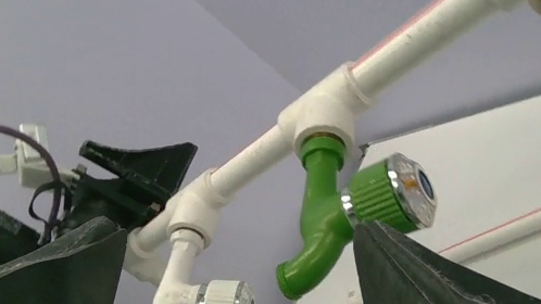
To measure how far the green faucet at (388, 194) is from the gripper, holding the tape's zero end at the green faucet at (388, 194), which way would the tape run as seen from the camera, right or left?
left
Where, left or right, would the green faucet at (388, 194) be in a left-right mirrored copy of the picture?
left
